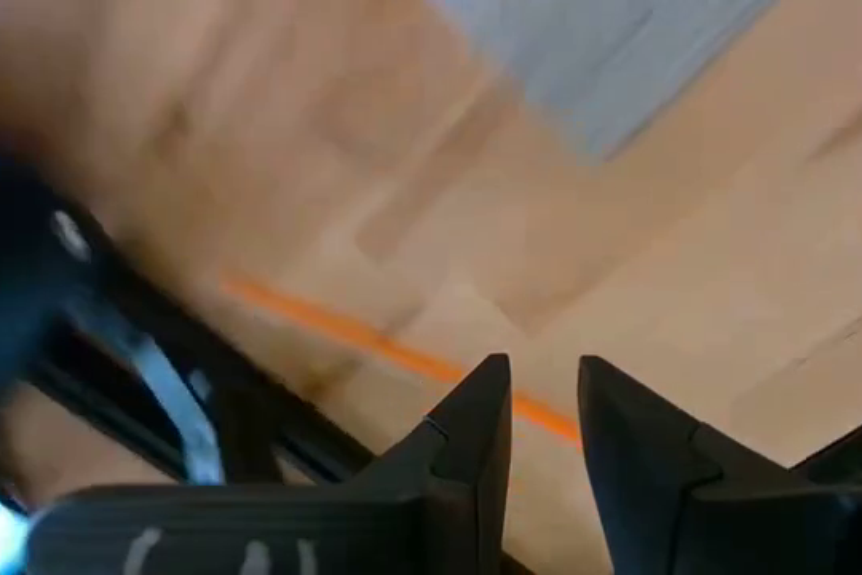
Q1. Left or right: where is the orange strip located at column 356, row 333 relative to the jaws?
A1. Left.

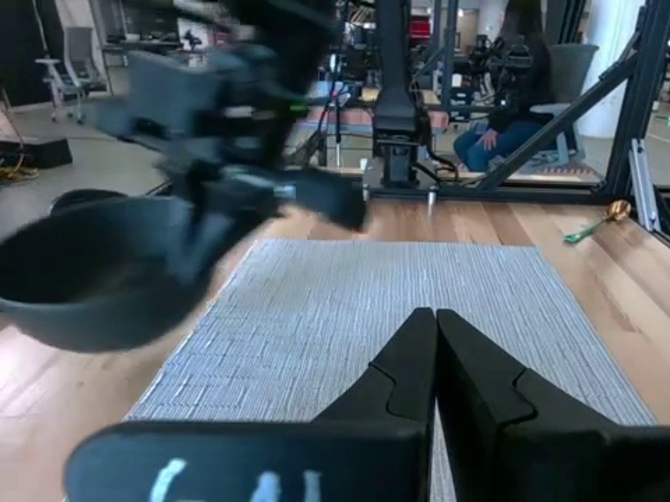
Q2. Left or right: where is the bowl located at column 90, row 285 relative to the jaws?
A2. Left.

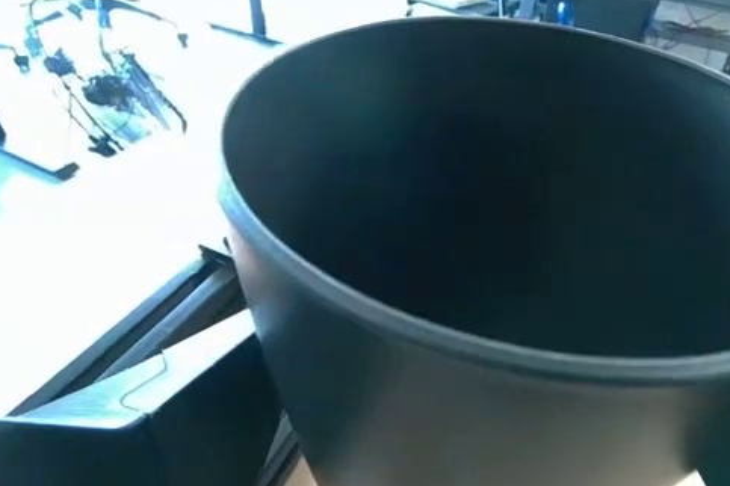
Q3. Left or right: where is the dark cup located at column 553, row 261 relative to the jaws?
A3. Right.

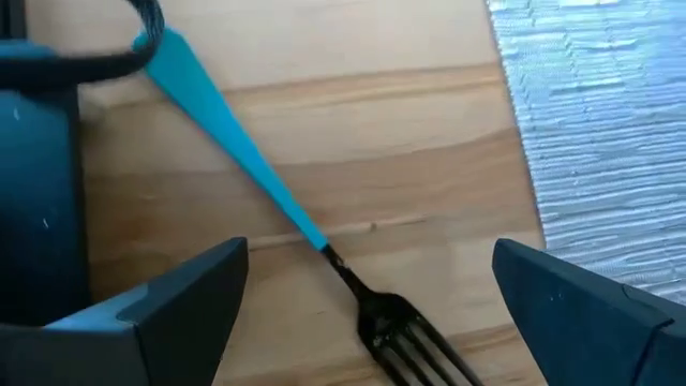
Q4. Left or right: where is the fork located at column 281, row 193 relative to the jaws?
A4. Left.

